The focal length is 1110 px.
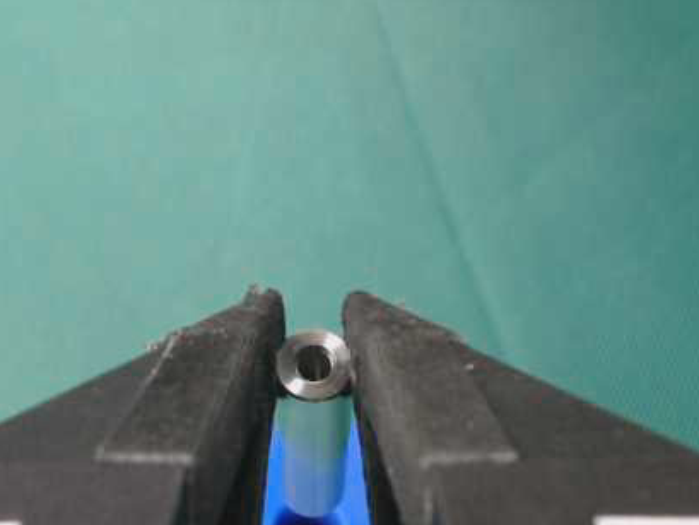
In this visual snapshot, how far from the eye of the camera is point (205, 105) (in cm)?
33.4

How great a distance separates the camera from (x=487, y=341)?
0.298 meters

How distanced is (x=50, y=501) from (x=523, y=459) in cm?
3.5

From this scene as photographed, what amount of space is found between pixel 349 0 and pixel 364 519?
19.8cm

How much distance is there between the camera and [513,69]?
353 millimetres

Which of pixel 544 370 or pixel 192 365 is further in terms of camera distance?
pixel 544 370

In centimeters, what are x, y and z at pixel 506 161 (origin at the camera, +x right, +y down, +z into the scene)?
(4.7, -3.0, 33.3)

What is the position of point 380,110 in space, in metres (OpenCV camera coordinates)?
(0.009, -0.046, 0.339)

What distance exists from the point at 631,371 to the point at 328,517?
0.111 meters

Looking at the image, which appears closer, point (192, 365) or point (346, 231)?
point (192, 365)

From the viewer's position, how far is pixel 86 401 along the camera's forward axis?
9.8 cm

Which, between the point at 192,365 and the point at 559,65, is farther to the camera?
the point at 559,65

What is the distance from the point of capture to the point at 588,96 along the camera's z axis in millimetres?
350

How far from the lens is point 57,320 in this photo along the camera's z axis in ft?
0.948

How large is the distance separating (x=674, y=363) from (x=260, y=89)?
145 millimetres

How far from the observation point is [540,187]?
1.077ft

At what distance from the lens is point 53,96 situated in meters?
0.332
